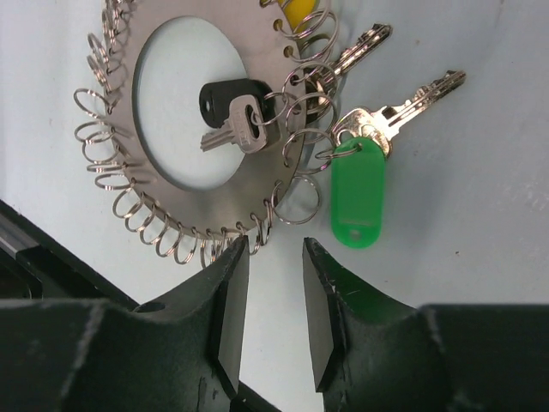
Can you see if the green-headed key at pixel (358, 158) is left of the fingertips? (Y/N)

N

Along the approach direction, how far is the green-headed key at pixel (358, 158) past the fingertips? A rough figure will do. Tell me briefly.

Close to 1 inch.

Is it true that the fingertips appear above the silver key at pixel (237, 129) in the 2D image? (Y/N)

N.

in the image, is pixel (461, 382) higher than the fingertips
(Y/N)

N.

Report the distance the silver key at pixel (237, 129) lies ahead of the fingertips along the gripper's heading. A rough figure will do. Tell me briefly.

Approx. 2 inches.

